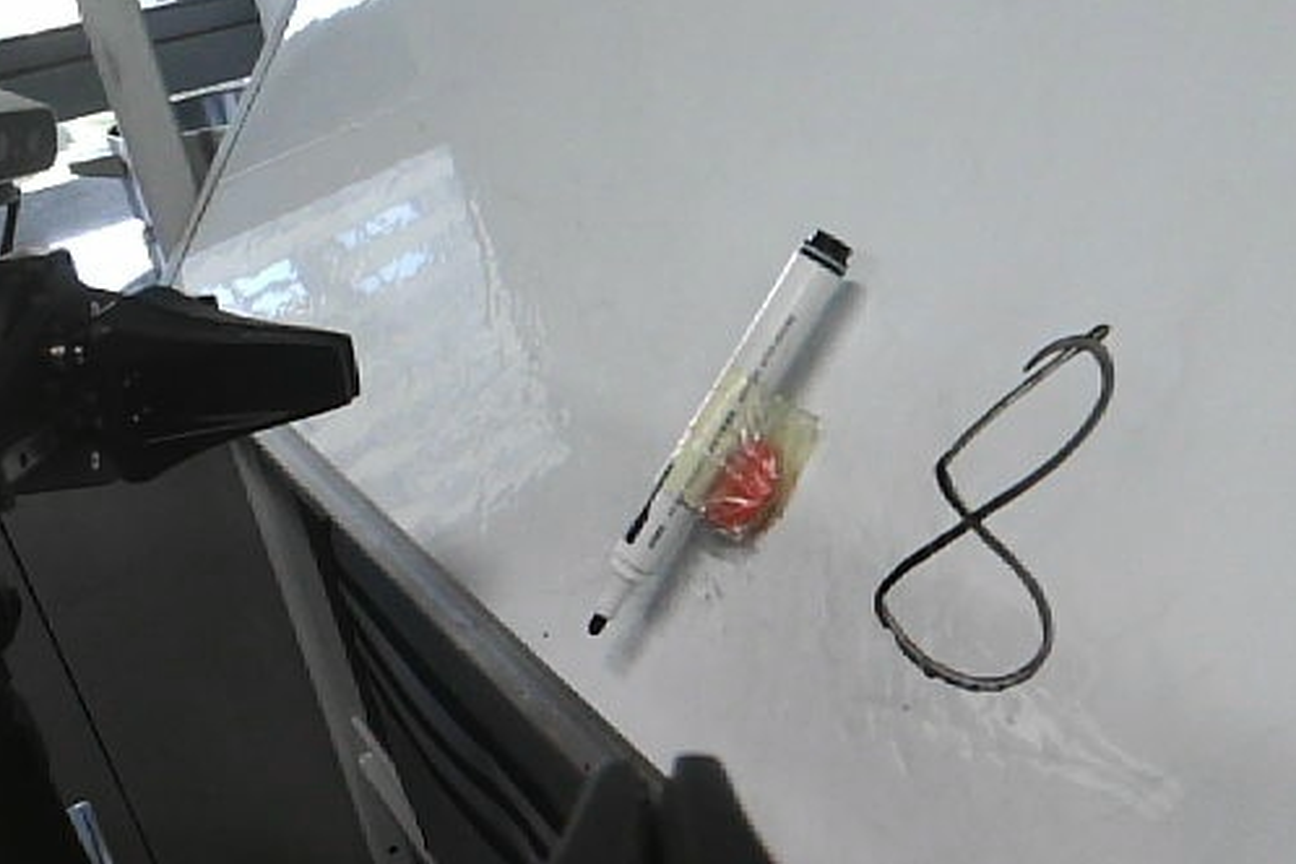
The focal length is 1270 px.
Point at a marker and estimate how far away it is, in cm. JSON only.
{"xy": [813, 274], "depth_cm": 38.2}
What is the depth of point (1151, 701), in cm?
27.4
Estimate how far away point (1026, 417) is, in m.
0.319
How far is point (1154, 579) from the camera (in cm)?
28.1
